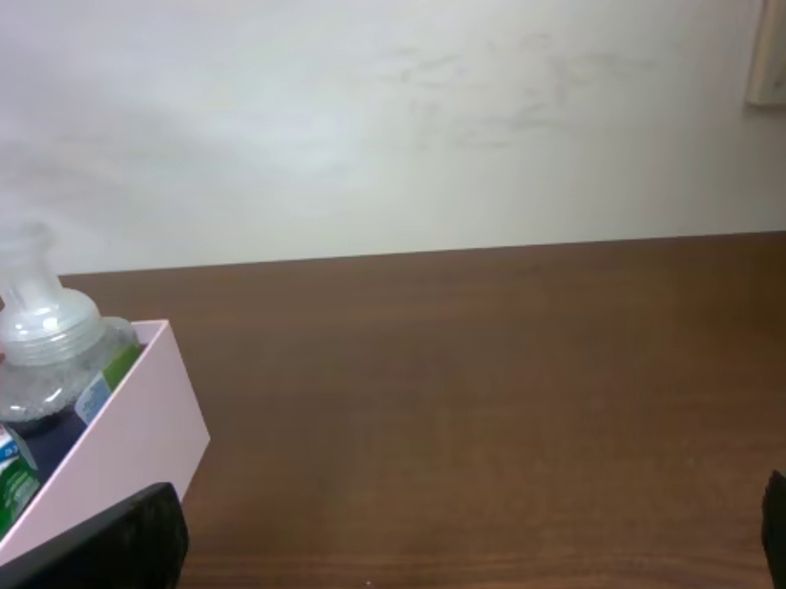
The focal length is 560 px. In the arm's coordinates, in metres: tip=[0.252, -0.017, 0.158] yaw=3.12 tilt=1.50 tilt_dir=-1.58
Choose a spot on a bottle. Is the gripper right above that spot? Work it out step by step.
Bottle: pixel (71, 350)
Going straight down, the gripper lands: below the image
Gap right in the image ≈ -0.185 m
Gap up in the image ≈ 0.152 m
Image right, in the arm's axes = (cos(yaw), sin(yaw)) = (cos(3.12), sin(3.12)) = (-1.000, 0.022)
Image up, in the arm's axes = (-sin(yaw), cos(yaw)) = (-0.022, -1.000)
Move = gap right × image right + gap up × image up = -0.185 × (-1.000, 0.022) + 0.152 × (-0.022, -1.000) = (0.182, -0.156) m
Goal = tip + move = (0.252, -0.017) + (0.182, -0.156) = (0.434, -0.173) m
Distance to move = √(0.182² + (-0.156)²) = 0.240 m
Lined up (within 0.02 m)? 0.240 ≥ 0.02, so no
